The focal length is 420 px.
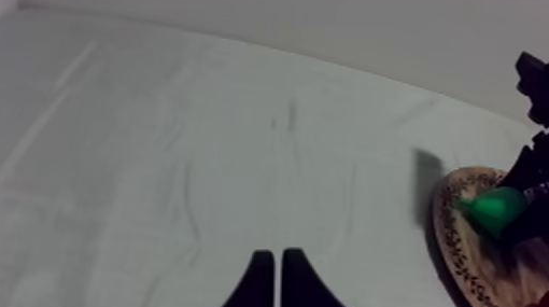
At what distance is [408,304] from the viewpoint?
1.111ft

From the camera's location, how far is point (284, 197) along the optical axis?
1.336ft

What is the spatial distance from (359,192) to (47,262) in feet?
1.026

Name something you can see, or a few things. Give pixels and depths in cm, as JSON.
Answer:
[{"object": "pear", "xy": [498, 209], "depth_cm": 40.3}]

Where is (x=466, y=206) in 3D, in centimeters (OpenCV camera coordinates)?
(21.7, 5.8, 43.3)

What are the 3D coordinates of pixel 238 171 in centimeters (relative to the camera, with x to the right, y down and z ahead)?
(-3.6, 1.8, 42.2)

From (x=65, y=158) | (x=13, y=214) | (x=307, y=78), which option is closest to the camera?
(x=13, y=214)

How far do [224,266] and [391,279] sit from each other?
0.497 ft

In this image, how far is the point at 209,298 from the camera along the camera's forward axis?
0.990 ft

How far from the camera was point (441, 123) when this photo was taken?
0.614 m

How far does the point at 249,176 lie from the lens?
0.420 m

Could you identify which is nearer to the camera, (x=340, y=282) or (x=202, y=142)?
(x=340, y=282)

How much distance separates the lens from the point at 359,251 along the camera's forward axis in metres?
0.376

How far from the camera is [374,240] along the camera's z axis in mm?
390

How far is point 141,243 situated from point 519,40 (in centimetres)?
68.6

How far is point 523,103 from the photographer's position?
0.701m

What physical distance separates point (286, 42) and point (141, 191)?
394mm

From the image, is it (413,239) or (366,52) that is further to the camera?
(366,52)
